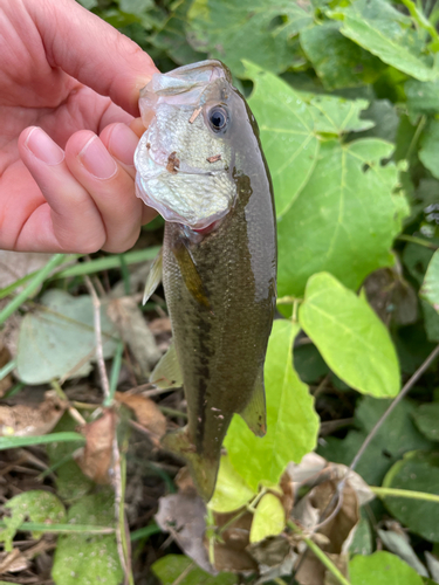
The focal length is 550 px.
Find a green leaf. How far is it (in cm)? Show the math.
Location: (279, 417)
Opposite edges: (255, 489), (296, 323)
Size in the image = sqrt((296 - 255)**2 + (489 - 323)**2) = 171 px
Physical size ~ 8.5 cm
Depth = focal length * physical size / size in the image = 550 * 8.5 / 171 = 27.3 cm
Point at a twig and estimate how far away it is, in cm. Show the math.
Location: (98, 341)
Opposite edges: (88, 276), (108, 405)
Size in the image = sqrt((108 - 88)**2 + (405 - 276)**2) = 131 px
Physical size ~ 7.9 cm
Depth = focal length * physical size / size in the image = 550 * 7.9 / 131 = 33.2 cm
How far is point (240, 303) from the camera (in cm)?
22.2
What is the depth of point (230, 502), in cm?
28.4
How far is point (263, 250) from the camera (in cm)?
22.0
